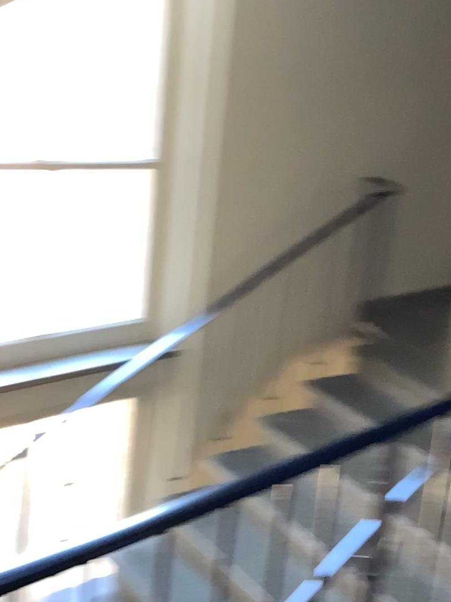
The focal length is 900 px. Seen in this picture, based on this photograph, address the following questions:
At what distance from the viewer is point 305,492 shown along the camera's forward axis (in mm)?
4551

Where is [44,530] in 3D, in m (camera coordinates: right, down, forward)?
(-0.93, 1.18, 4.76)

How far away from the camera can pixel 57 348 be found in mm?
4518

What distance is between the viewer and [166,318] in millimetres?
4927

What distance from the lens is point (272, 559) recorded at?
431cm

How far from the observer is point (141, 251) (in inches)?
187

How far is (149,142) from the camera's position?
15.0ft

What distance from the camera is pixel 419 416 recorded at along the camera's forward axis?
4.68 meters

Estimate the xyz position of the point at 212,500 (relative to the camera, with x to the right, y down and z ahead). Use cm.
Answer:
(-6, 103, 468)

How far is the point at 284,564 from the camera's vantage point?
14.0ft

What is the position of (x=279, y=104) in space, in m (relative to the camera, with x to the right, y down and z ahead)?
(0.29, -1.05, 4.75)

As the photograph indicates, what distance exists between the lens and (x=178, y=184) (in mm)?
4745
